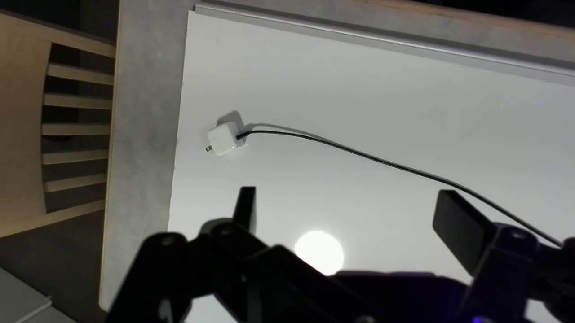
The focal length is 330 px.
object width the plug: 5 centimetres
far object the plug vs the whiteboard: The plug
